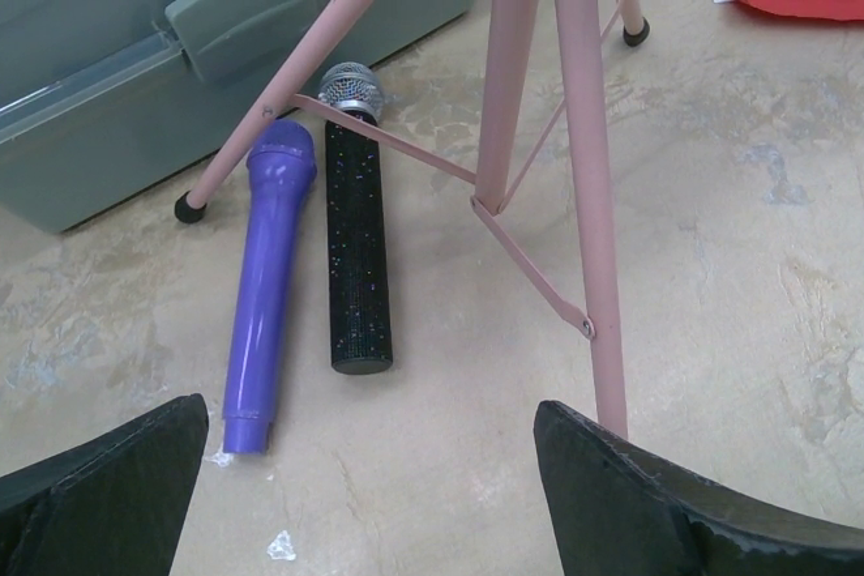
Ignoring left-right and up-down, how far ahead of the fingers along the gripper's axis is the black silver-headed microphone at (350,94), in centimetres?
Approximately 30.7 cm.

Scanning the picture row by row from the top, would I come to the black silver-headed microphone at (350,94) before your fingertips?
Yes.

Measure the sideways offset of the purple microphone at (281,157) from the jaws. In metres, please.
Roughly 0.073 m to the left for the purple microphone at (281,157).

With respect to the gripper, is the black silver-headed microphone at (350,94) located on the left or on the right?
Left, judging by the image.

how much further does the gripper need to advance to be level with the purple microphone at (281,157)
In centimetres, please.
About 25.9 cm along the axis.

